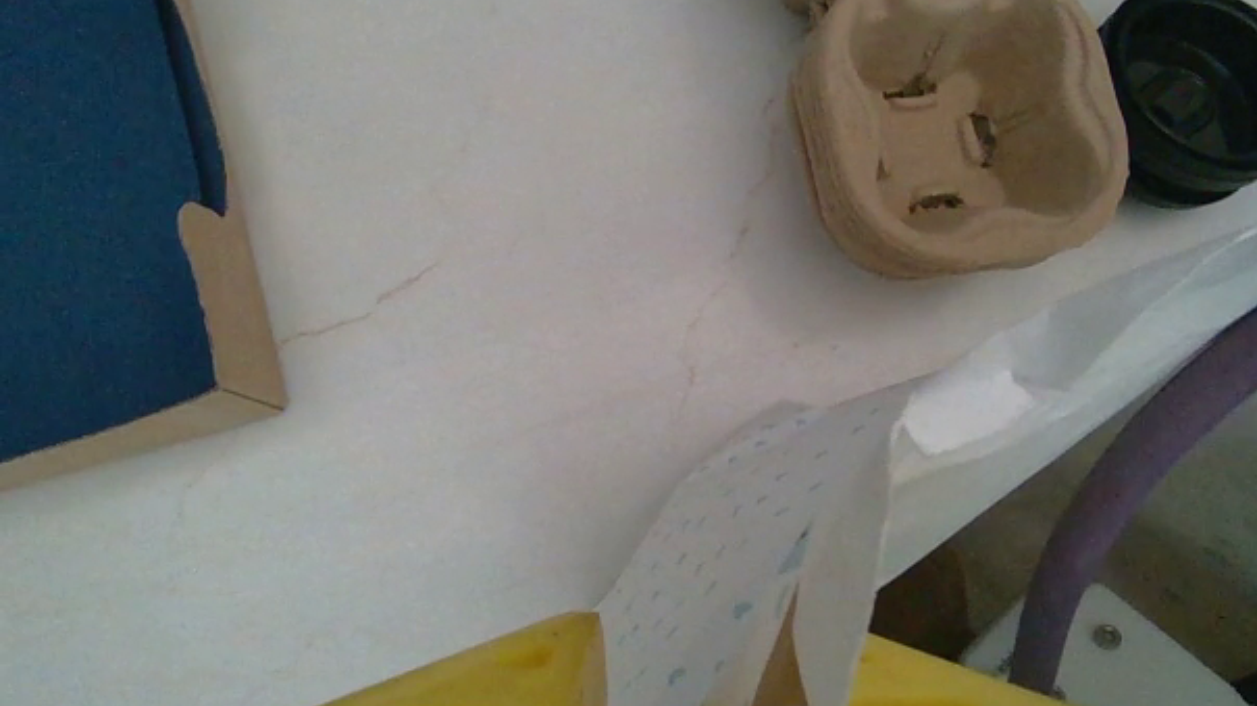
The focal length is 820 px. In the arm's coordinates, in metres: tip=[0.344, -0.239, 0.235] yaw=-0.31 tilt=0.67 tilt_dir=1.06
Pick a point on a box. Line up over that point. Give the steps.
Box: pixel (136, 348)
Spot straight below the gripper: (588, 562)
Gap right in the picture ≈ -0.161 m
Gap up in the picture ≈ 0.076 m
Picture right, in the arm's axes = (cos(yaw), sin(yaw)) = (cos(-0.31), sin(-0.31)) = (0.952, -0.305)
Picture up, in the arm's axes = (-sin(yaw), cos(yaw)) = (0.305, 0.952)
Move = gap right × picture right + gap up × picture up = -0.161 × (0.952, -0.305) + 0.076 × (0.305, 0.952) = (-0.130, 0.121) m
New position = tip + move = (0.344, -0.239) + (-0.130, 0.121) = (0.214, -0.118) m
Distance to move = √((-0.130)² + 0.121²) = 0.178 m
Lined up to begin with (within 0.02 m)? 0.178 ≥ 0.02, so no
